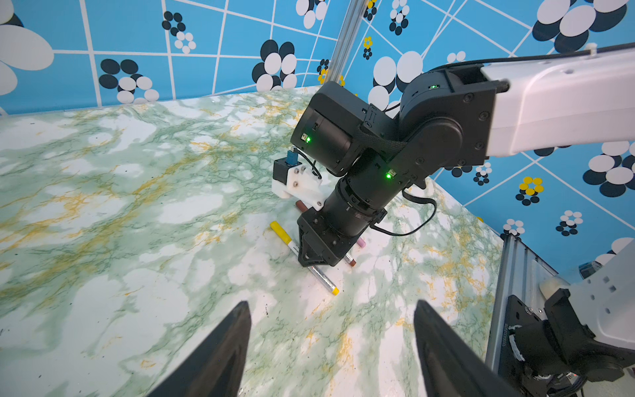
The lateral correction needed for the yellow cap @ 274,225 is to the left.
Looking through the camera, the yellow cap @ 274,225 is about 0.35 meters away.
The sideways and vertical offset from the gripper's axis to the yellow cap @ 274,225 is 0.08 meters left and 0.12 meters down.
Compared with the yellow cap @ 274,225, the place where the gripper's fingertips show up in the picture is lower.
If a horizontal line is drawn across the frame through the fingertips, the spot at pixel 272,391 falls below it.
